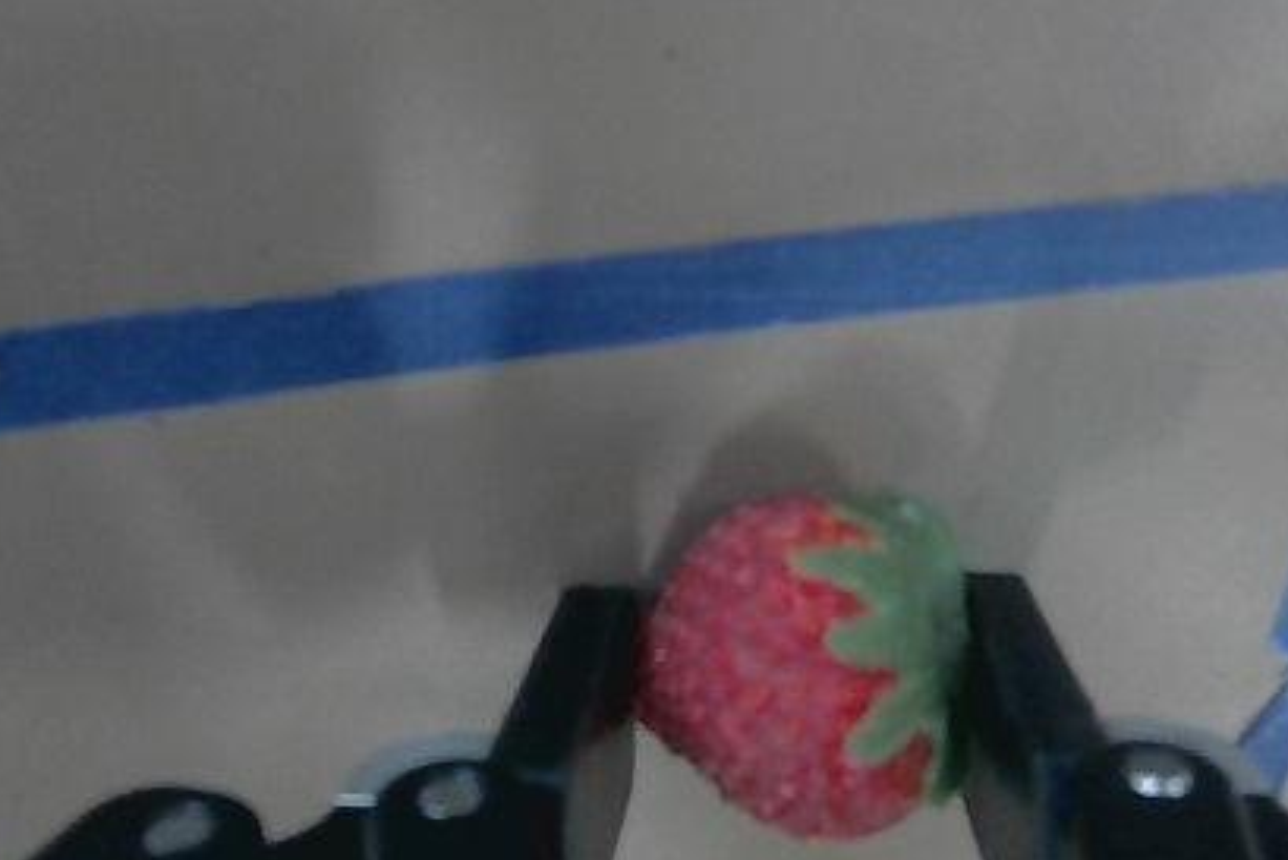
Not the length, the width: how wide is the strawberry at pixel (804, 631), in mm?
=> Looks like 29 mm.
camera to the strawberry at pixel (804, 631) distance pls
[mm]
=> About 130 mm.
